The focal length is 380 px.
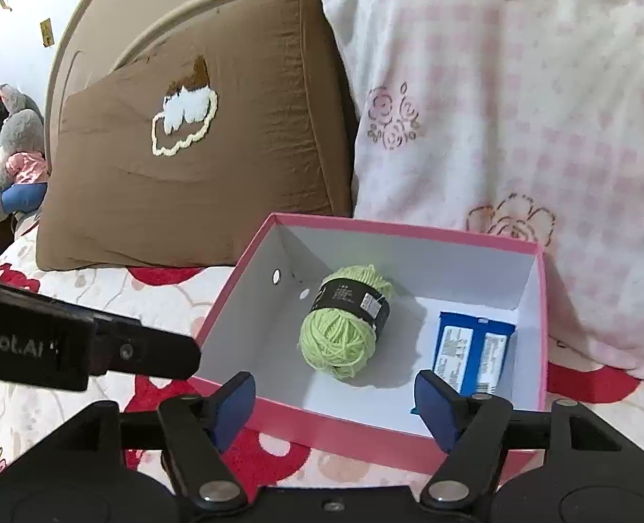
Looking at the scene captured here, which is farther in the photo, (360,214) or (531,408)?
(360,214)

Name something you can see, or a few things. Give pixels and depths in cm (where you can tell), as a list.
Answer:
- blue packet (470, 350): 35.8 cm
- bed (344, 471): 31.8 cm
- black band (349, 299)

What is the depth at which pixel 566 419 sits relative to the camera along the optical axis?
7.0cm

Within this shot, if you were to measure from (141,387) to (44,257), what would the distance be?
16.28 inches

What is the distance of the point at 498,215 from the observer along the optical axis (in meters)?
0.355

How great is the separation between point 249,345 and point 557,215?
34.3 centimetres

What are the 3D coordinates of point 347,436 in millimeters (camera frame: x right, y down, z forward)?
(19, 131, 269)

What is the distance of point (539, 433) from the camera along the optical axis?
0.073m

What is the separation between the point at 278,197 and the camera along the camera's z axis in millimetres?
451

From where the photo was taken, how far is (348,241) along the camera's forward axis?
413 millimetres

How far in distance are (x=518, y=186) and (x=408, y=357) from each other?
0.207 metres

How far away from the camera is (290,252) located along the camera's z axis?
17.97 inches

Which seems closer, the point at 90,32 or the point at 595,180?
the point at 595,180

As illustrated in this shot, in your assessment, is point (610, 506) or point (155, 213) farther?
point (155, 213)

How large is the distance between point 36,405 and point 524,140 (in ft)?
2.202

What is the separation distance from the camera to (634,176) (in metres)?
0.259

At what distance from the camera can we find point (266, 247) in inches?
16.52

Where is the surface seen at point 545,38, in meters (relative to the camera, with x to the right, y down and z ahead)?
(0.192, -0.201, 0.257)
